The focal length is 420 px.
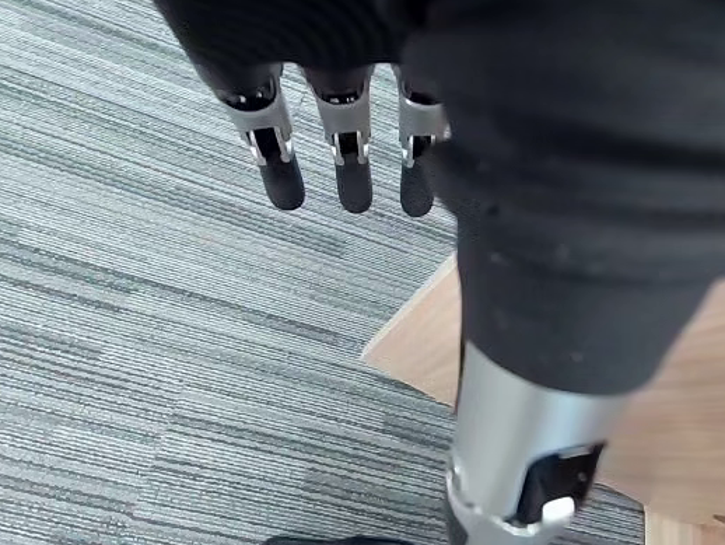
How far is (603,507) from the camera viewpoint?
1.698 ft

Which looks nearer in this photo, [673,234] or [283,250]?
[673,234]

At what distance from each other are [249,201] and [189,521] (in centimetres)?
35.8

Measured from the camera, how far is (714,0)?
0.033 m

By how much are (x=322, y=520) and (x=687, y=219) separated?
49.6cm

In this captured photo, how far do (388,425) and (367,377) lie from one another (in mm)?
60

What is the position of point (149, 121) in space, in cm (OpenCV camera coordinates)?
(-26.4, -18.8, 56.3)

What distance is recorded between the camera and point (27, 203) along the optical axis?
1.647ft

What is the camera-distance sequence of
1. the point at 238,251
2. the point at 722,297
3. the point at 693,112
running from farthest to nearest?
1. the point at 238,251
2. the point at 722,297
3. the point at 693,112

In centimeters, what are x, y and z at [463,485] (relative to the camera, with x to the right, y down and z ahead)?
(1.6, 3.4, 6.7)

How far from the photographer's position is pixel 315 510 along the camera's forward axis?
0.453 metres

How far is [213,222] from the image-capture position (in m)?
0.537

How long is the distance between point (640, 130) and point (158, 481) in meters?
0.510

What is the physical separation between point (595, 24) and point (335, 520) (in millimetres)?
509

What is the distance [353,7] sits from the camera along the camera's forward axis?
0.201 ft

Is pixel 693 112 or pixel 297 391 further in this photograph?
pixel 297 391

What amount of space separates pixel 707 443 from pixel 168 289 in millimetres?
508

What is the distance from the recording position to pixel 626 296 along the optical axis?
0.140 ft

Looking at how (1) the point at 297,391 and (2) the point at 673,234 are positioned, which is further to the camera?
(1) the point at 297,391

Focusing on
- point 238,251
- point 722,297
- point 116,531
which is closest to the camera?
point 722,297

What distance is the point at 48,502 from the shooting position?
418 mm

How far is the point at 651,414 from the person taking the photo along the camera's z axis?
243mm

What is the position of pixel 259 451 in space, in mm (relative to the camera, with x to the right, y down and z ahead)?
(-108, 191, 463)
